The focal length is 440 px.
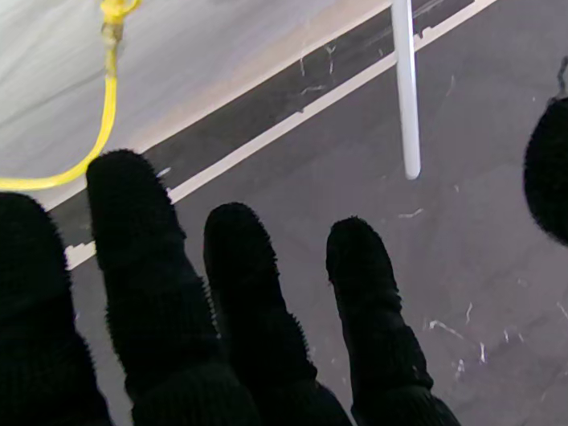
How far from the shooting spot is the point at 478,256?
48.5 cm

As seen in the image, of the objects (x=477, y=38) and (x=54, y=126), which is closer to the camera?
(x=54, y=126)

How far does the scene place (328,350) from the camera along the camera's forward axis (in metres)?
0.483

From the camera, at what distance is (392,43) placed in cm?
49.5

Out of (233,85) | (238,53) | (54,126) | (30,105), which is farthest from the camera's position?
(233,85)

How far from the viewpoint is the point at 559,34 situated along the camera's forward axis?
50.8cm

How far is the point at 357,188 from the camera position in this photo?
1.603 ft

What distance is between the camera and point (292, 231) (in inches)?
19.23

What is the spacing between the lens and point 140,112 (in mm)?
399

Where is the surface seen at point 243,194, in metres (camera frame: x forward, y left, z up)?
(0.487, 0.043, 0.021)

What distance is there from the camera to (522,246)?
487mm

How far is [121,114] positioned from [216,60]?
0.313 ft

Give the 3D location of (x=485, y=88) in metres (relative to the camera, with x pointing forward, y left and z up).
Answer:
(0.498, -0.243, 0.150)

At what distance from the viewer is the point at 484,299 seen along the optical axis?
0.483 meters

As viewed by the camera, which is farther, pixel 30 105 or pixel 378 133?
pixel 378 133

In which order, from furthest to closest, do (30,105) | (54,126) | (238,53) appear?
(238,53), (54,126), (30,105)

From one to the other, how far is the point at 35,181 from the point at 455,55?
1.497ft

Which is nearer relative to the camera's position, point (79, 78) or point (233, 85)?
point (79, 78)

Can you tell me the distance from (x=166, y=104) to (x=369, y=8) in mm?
255

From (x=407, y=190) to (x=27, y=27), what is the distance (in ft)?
1.256

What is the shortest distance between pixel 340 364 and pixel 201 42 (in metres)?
0.351

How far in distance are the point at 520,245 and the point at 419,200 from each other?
0.428ft

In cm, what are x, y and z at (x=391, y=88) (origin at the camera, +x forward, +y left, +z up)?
(49.4, -12.6, 14.5)
